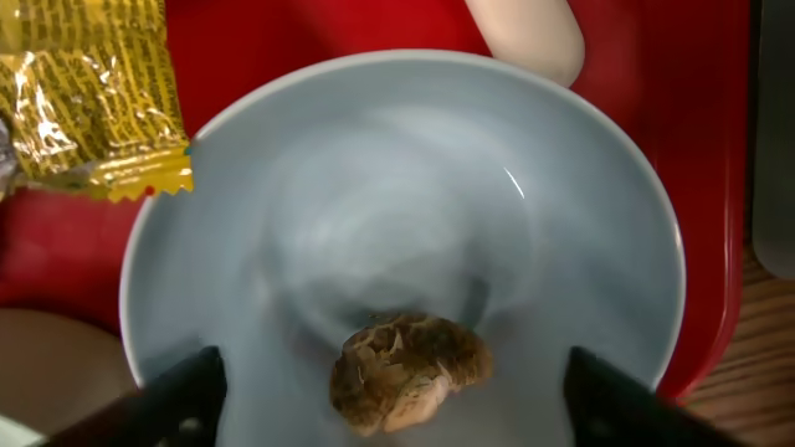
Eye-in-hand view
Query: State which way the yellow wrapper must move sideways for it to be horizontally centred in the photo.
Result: Right.
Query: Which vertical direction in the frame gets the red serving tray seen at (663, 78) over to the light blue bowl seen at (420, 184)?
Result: Down.
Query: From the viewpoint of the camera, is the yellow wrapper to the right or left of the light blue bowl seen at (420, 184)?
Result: Left.
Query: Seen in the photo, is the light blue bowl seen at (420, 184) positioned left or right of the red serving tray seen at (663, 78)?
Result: Left.
